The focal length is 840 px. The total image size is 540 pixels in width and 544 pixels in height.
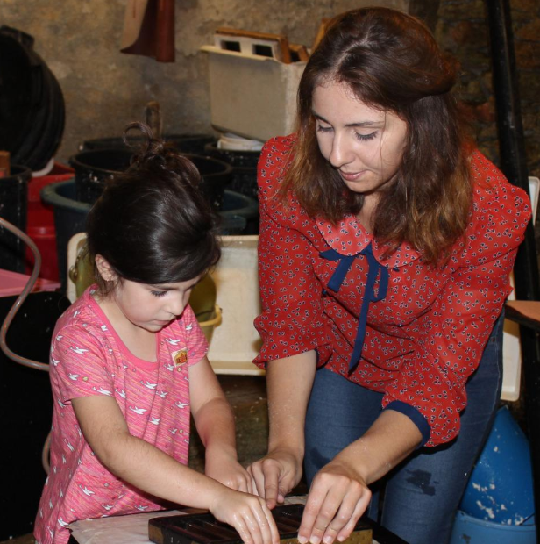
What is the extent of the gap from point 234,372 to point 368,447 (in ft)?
3.90

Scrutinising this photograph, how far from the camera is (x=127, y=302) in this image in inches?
57.5

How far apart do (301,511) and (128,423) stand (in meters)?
0.36

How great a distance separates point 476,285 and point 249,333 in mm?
1198

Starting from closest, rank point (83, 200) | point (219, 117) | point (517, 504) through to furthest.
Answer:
point (517, 504), point (83, 200), point (219, 117)

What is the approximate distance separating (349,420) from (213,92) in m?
2.01

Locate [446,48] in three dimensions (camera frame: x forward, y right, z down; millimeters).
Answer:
(3822, 807, -1020)

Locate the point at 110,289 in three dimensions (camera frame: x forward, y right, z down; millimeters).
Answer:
(1500, -285, 32)

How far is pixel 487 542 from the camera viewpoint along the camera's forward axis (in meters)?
2.24

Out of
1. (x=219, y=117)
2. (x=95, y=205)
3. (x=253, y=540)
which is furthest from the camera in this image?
(x=219, y=117)

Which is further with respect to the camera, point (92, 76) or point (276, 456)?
point (92, 76)

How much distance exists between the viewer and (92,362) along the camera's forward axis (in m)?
1.42

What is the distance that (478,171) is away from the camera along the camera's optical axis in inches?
61.6

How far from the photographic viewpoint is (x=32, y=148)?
11.3 feet

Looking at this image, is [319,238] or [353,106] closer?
[353,106]

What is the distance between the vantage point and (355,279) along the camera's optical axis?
63.7 inches

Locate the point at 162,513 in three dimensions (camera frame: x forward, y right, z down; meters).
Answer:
(1.35, -0.17, 0.39)

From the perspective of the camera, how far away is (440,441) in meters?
1.58

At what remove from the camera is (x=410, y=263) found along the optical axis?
158cm

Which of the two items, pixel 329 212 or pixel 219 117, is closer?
pixel 329 212

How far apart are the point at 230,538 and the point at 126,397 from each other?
391 millimetres

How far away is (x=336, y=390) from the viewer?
1.76 metres

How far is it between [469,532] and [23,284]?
136 cm
